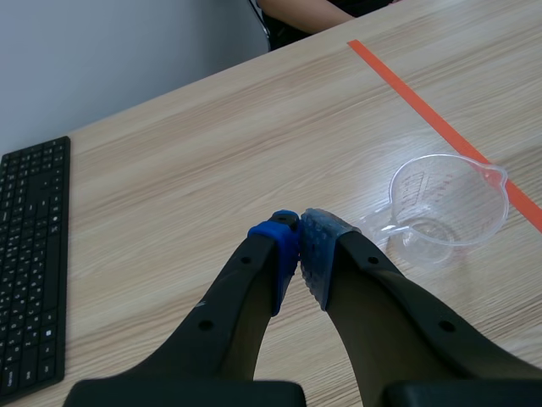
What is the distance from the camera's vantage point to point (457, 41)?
53.0 centimetres

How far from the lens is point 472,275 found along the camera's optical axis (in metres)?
0.326

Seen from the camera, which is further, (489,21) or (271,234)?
(489,21)

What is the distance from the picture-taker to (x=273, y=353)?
32.3 cm

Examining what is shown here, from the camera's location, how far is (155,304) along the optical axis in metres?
0.376

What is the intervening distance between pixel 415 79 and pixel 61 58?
650 mm

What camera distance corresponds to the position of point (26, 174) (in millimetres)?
530

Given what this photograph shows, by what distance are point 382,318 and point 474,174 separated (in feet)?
0.934

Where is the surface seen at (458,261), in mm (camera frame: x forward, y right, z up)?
(336, 188, -53)

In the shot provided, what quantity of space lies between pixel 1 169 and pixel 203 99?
0.354 metres

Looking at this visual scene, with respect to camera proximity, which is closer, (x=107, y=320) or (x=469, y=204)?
(x=469, y=204)

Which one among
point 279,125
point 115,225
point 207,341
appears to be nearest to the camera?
point 207,341

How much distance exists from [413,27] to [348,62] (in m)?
0.140

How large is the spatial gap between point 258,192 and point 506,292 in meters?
0.289

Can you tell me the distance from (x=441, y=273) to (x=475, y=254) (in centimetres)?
4.1

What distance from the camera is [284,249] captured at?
8.6cm

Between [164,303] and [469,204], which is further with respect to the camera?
[164,303]

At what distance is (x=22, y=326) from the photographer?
377mm

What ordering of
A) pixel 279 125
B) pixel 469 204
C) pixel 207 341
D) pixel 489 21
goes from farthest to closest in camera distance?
pixel 489 21, pixel 279 125, pixel 469 204, pixel 207 341

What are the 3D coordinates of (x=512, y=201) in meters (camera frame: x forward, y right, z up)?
(0.359, 0.261, 0.009)

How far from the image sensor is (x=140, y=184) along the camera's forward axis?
487 mm

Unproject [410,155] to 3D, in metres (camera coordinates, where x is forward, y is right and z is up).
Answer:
(0.422, 0.174, 0.069)

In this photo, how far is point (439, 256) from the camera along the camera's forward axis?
0.343 m
